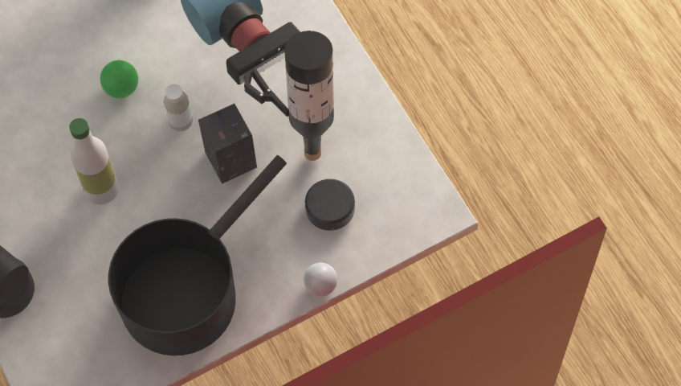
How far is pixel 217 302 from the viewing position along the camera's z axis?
257.5 cm

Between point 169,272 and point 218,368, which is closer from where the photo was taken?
point 169,272

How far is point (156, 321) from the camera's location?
100.88 inches

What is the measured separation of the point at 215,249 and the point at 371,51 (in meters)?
1.077

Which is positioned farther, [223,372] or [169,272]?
[223,372]

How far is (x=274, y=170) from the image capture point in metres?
2.528

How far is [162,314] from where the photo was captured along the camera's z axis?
2.567m

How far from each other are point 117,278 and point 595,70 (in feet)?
4.593

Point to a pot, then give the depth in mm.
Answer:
[180,278], 2595 mm

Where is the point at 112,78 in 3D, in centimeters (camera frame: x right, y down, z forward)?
(-40.0, -20.0, 269.6)

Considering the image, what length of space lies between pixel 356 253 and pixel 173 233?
310 millimetres

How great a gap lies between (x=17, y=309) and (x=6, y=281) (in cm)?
9.5

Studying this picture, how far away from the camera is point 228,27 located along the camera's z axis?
2606mm

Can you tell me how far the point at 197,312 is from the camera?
2568mm

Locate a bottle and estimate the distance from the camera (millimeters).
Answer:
(92, 164), 2532 millimeters

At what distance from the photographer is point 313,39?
2435 millimetres

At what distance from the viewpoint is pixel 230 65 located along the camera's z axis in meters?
2.574

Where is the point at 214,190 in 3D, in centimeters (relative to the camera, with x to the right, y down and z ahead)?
(-21.9, -0.3, 266.9)

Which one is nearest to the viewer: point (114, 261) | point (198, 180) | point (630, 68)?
point (114, 261)
